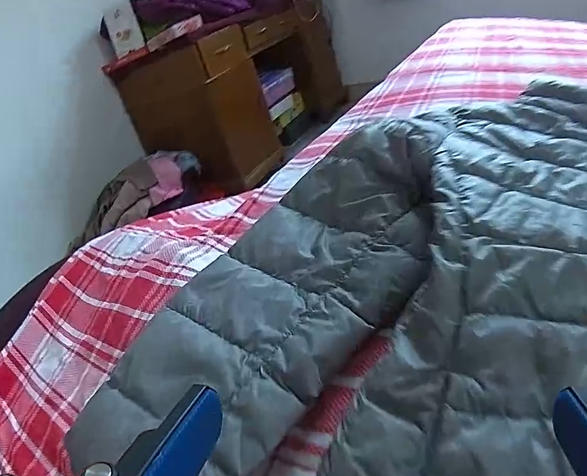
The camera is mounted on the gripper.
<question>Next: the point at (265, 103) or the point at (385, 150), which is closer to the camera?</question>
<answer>the point at (385, 150)</answer>
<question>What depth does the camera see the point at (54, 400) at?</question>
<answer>around 31.4 cm</answer>
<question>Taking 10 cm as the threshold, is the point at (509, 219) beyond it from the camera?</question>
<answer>yes</answer>
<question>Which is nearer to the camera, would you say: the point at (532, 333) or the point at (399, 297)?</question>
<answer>the point at (532, 333)</answer>
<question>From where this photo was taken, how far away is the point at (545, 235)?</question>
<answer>around 22.8 cm</answer>
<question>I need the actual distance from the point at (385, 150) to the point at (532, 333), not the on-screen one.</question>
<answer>around 21.1 cm</answer>
